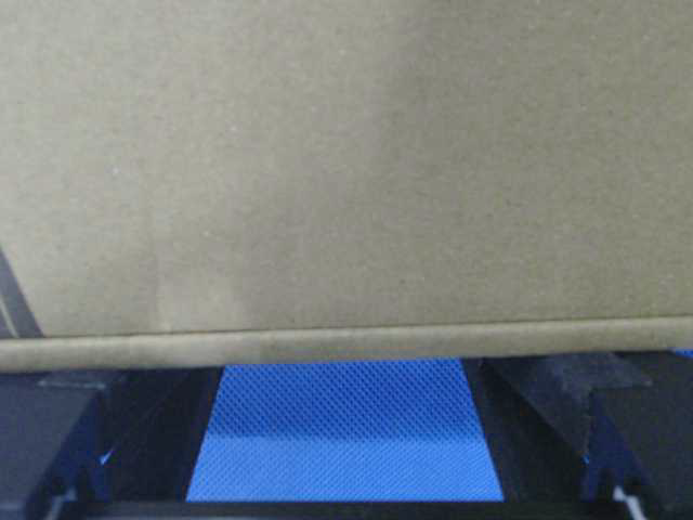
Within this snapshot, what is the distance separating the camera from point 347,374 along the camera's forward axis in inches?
7.49

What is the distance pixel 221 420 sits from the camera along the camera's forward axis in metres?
0.190
